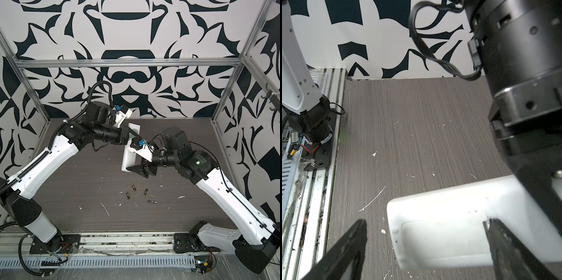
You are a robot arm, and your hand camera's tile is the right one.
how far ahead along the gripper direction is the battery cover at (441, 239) The gripper's remaining advance to be level with the battery cover at (441, 239) is 0.3 in.
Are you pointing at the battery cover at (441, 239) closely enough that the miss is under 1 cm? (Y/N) N
